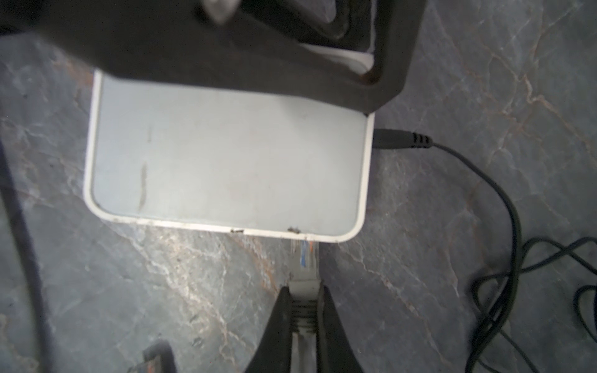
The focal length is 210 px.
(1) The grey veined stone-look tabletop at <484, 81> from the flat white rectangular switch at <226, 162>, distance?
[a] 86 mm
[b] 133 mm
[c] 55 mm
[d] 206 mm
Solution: [b]
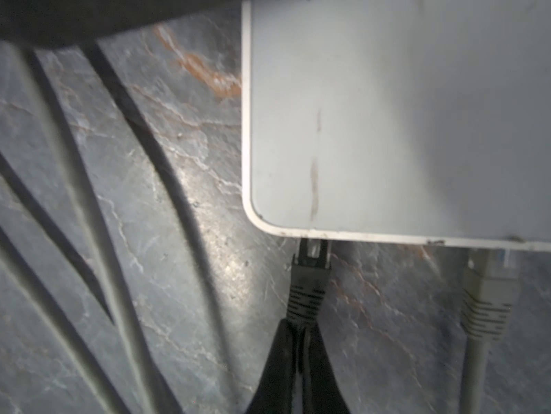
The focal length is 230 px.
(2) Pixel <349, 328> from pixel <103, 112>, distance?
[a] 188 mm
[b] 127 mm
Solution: [b]
